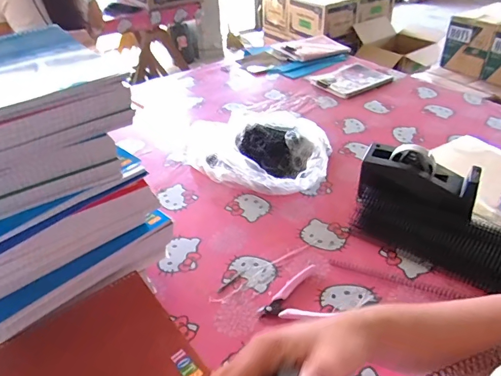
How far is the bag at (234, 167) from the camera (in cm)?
91.3
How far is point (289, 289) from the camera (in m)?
0.60
